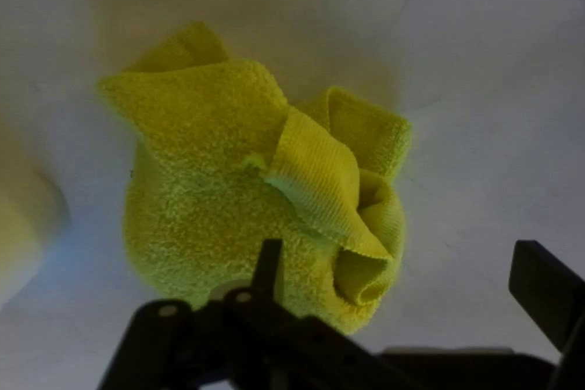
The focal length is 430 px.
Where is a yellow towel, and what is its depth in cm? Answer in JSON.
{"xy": [258, 169], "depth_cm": 18.4}
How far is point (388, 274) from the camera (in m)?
0.21
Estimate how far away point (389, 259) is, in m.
0.20
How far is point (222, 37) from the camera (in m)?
0.23
